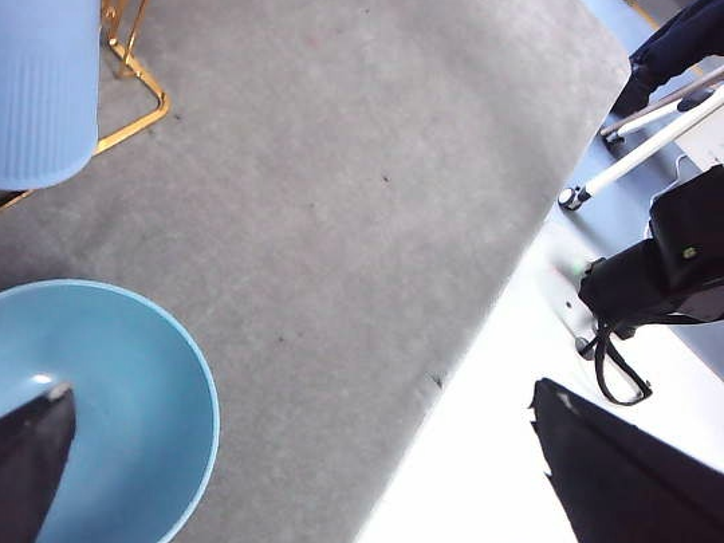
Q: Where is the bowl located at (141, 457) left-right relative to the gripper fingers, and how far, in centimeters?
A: 7.7 to the left
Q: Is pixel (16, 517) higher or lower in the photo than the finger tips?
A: lower
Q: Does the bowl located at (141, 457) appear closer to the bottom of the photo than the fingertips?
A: yes
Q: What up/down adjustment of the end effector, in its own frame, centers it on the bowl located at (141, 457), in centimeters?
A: 11.7 down
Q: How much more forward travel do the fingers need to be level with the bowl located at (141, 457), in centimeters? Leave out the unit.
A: 12.8
